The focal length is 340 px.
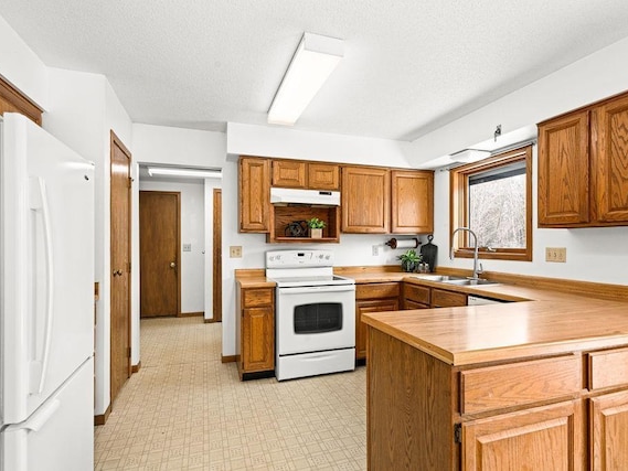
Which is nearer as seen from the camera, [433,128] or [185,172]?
[433,128]

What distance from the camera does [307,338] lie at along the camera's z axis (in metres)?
3.18

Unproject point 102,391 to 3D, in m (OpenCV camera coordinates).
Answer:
(-1.48, 1.09, 2.43)

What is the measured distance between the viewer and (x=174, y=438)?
2253 millimetres

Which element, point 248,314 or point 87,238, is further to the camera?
point 248,314

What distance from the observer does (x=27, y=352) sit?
116 cm

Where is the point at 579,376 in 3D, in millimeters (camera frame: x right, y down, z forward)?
(995, 528, 1267)

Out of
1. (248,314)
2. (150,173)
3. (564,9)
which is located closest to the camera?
(564,9)

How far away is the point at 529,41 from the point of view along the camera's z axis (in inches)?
77.6

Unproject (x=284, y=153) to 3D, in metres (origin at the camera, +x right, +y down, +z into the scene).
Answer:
(-0.30, -0.84, 3.53)

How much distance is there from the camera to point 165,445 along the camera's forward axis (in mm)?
2179

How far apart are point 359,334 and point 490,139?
216 centimetres

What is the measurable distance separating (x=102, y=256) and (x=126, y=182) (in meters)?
0.99

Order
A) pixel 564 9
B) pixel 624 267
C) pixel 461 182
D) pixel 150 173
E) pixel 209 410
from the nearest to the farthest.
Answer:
pixel 564 9
pixel 624 267
pixel 209 410
pixel 461 182
pixel 150 173

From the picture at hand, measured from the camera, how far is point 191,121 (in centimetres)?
341

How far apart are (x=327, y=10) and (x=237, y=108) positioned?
1.51 metres

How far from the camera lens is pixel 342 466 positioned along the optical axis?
1.95 meters

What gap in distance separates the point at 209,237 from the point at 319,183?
243cm

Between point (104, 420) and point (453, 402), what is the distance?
8.04 ft

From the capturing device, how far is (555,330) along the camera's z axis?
137cm

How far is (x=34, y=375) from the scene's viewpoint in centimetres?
118

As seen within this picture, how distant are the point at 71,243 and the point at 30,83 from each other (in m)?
1.37

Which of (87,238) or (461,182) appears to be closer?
(87,238)
